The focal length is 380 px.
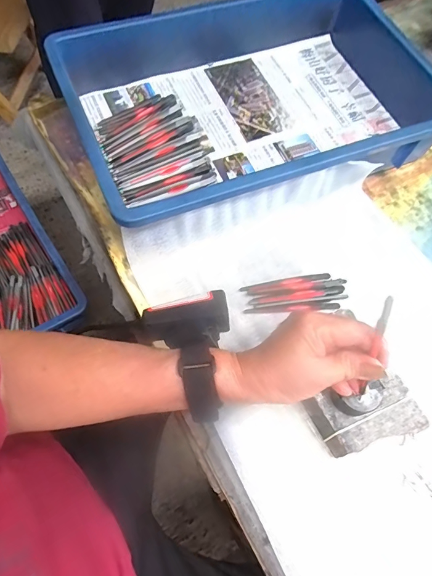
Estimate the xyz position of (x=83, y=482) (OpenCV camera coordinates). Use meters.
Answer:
(-0.127, 0.187, 0.343)

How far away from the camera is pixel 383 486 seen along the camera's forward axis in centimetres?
34.4

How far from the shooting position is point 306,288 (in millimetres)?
414

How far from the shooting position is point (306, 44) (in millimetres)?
600

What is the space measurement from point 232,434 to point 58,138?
42.9cm

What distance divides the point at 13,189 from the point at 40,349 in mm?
520

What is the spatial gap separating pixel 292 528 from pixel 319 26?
2.180 ft

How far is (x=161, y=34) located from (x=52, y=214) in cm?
69.4

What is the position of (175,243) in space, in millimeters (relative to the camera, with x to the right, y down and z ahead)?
(-44, -47, 416)

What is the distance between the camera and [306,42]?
1.968 feet

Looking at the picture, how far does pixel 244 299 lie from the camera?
1.348 feet

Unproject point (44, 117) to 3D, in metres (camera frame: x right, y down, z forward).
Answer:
(-0.231, -0.227, 0.522)

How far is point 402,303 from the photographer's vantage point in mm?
424

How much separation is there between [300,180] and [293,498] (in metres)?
0.324

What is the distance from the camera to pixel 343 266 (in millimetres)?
438

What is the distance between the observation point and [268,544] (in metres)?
0.305

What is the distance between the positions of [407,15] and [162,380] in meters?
0.728

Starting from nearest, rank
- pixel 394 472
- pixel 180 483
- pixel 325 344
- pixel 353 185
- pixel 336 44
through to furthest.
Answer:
pixel 325 344, pixel 394 472, pixel 353 185, pixel 336 44, pixel 180 483

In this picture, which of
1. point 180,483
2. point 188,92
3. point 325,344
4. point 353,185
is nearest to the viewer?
point 325,344

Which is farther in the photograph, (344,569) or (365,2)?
(365,2)

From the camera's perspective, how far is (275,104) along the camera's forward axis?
21.47 inches

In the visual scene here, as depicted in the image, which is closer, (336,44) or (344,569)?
(344,569)

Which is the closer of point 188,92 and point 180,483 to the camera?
point 188,92
